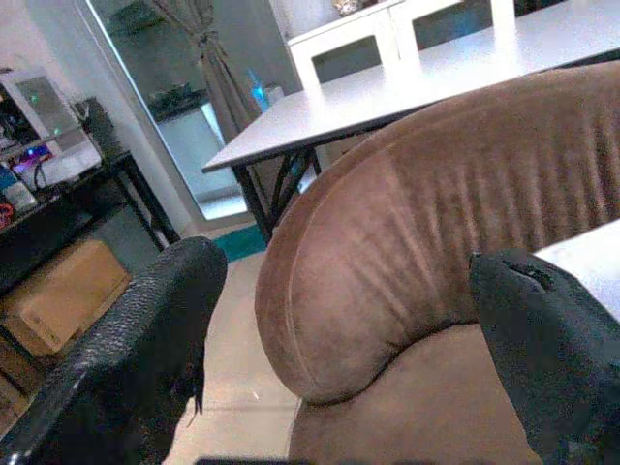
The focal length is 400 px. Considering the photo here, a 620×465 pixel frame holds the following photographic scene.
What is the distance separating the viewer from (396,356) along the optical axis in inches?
27.80

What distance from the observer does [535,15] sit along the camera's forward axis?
43.09 inches

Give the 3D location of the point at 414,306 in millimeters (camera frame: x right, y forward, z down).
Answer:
(174, 688, 128)

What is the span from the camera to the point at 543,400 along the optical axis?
72mm

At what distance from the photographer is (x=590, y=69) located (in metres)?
0.59

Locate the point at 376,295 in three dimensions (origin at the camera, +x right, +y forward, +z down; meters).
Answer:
(0.103, 0.659, 0.105)

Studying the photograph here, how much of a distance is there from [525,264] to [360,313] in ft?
1.91

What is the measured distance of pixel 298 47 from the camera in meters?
1.44

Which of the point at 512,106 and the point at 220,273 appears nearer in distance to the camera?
the point at 220,273

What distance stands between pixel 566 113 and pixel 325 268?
425mm

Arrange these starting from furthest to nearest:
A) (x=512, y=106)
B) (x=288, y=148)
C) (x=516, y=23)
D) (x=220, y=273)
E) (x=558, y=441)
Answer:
(x=516, y=23) → (x=288, y=148) → (x=512, y=106) → (x=220, y=273) → (x=558, y=441)

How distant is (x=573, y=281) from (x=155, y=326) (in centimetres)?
7.5

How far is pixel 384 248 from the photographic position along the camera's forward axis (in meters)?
0.66

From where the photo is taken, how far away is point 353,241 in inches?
25.53

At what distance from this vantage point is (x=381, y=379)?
67.3 cm

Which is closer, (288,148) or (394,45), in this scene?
(288,148)

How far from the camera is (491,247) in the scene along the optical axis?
0.63 meters

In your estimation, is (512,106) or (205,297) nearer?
(205,297)

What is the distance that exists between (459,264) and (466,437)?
0.26 metres

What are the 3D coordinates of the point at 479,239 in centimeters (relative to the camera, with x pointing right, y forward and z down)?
(26.7, 63.9, 1.1)

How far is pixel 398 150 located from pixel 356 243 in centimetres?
18.0

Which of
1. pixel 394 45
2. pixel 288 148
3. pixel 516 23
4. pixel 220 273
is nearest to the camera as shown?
pixel 220 273

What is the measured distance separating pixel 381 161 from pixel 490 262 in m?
0.61
